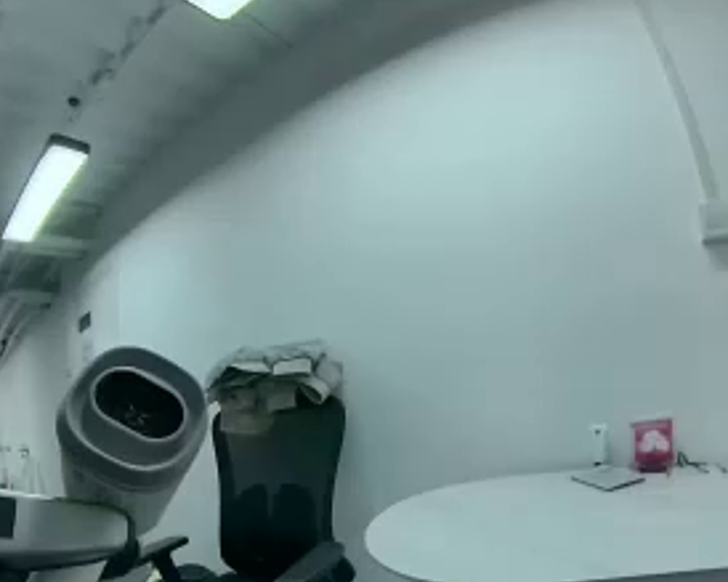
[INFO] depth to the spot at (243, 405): 122.3 cm.
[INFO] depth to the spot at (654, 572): 33.4 cm.
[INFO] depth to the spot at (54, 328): 385.2 cm.
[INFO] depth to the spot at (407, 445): 116.7 cm.
